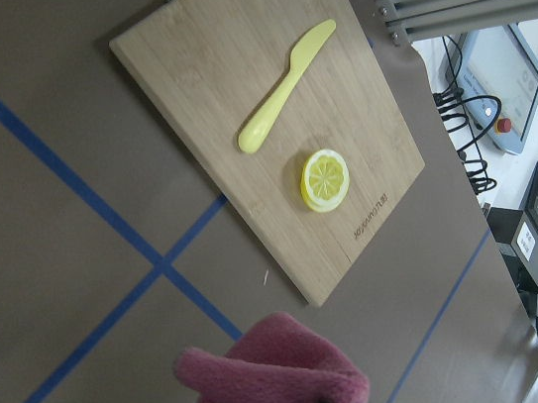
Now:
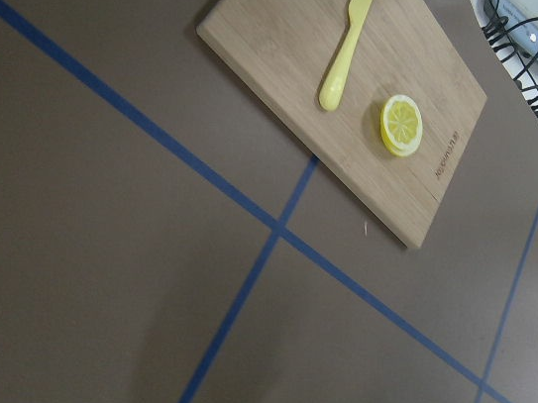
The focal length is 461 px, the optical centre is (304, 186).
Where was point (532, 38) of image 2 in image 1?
[487, 112]
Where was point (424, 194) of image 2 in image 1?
[336, 253]
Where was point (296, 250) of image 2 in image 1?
[182, 291]
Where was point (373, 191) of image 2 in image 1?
[280, 242]
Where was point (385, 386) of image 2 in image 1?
out of view
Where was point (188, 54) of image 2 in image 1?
[98, 67]
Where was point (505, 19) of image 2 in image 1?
[461, 90]
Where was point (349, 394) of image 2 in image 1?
out of view
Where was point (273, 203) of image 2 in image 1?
[162, 237]
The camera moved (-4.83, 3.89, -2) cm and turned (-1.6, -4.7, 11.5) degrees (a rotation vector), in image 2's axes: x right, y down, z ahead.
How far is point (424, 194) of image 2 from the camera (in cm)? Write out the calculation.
Match in image 1: (336, 253)
Lens distortion: small
Corrected for the turn = (336, 253) rotated by (1.6, 4.7, -11.5) degrees = (385, 229)
Disparity in x = 385 - 424 = -39 px
Pixels from centre = 385 - 304 = 81 px
Depth = (focal length * move right - pixels from centre * move ahead) / disparity = (461 * (-4.83) - 81 * (-2)) / (-39) = (-2226.63 - (-162)) / (-39) = -2064.63 / (-39) = 52.9 cm
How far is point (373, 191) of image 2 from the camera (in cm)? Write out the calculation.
Match in image 1: (280, 242)
Lens distortion: small
Corrected for the turn = (280, 242) rotated by (1.6, 4.7, -11.5) degrees = (328, 229)
Disparity in x = 328 - 373 = -45 px
Pixels from centre = 328 - 304 = 24 px
Depth = (focal length * move right - pixels from centre * move ahead) / disparity = (461 * (-4.83) - 24 * (-2)) / (-45) = (-2226.63 - (-48)) / (-45) = -2178.63 / (-45) = 48.4 cm
